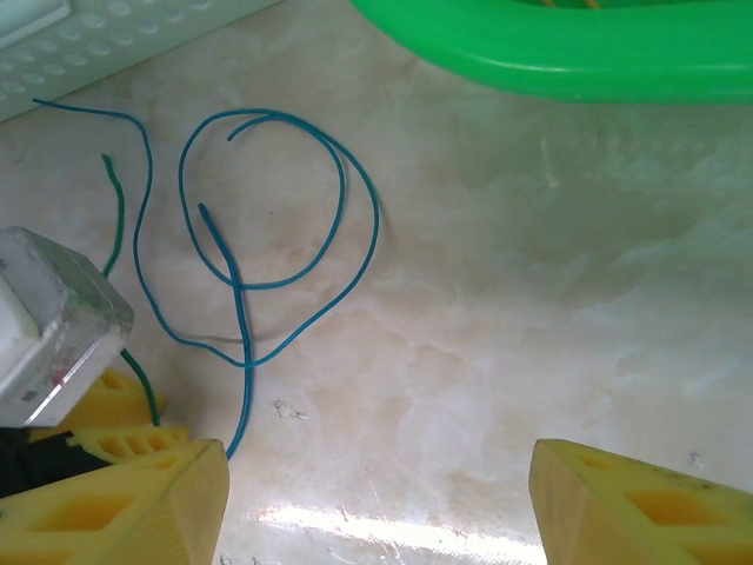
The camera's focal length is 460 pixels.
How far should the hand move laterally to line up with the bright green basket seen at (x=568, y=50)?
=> That's 0.032 meters to the right.
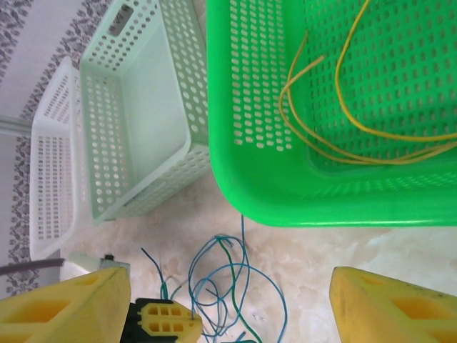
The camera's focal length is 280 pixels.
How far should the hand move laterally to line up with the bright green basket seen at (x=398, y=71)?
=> That's 0.137 meters to the right.
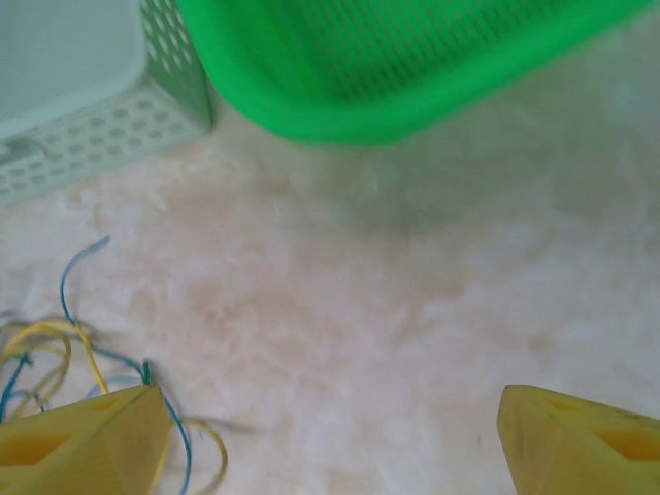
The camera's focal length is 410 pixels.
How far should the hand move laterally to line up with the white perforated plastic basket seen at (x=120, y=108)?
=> That's 0.109 meters to the left.
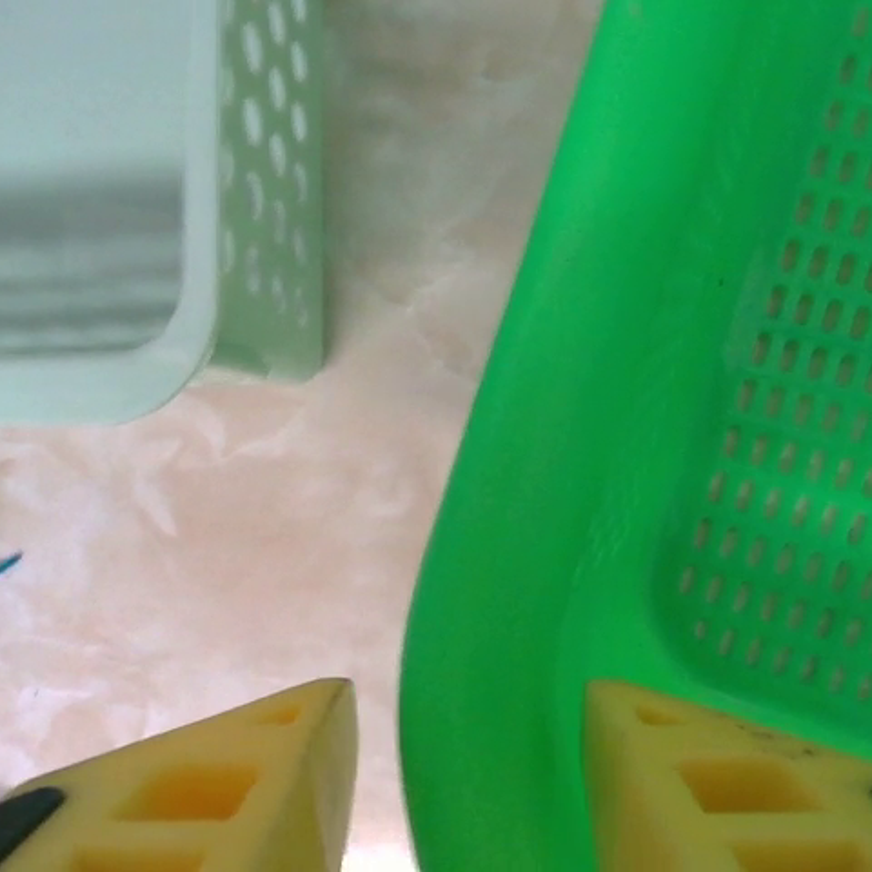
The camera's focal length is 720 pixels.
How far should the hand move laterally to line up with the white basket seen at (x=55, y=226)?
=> That's 0.113 meters to the left.
